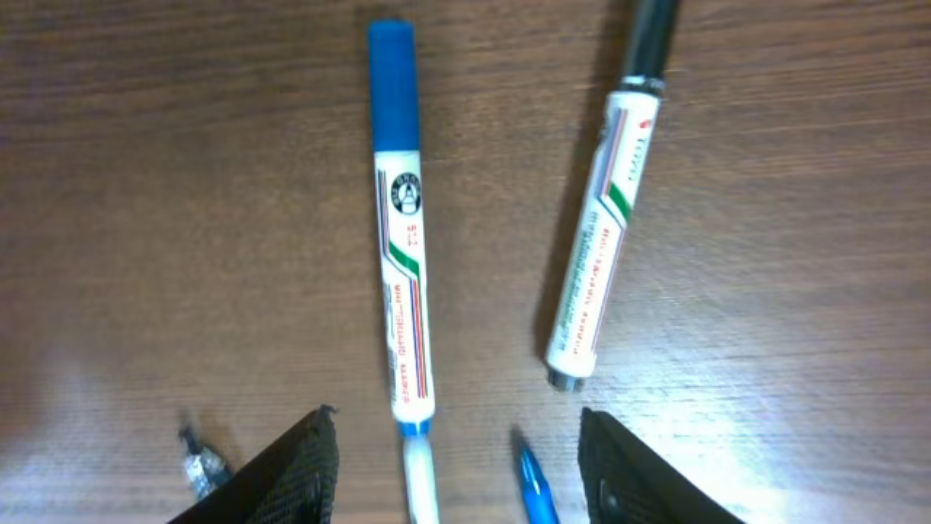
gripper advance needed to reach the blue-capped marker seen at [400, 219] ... 2.9 inches
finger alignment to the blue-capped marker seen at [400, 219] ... Left 0.8 inches, then up 0.8 inches
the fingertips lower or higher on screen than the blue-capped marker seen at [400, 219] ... Lower
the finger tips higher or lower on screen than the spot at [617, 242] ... Lower
